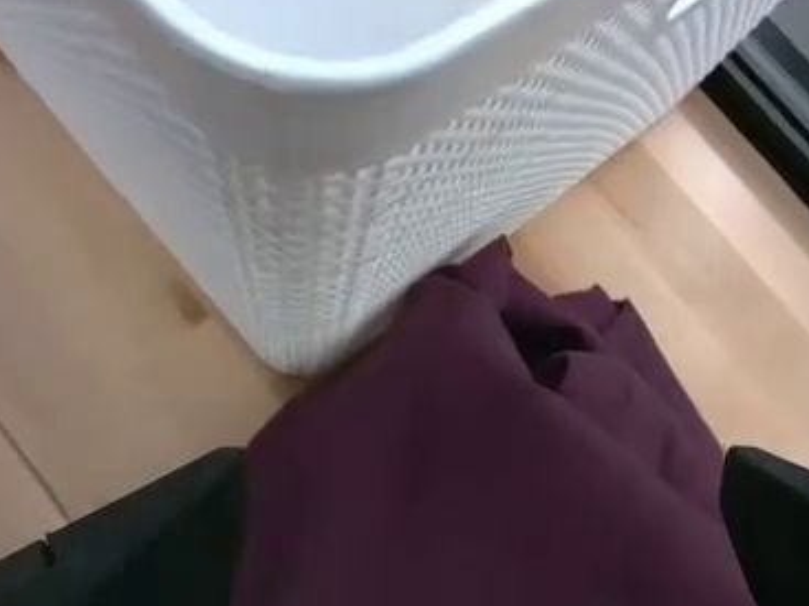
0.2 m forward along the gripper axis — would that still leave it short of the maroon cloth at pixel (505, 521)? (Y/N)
N.

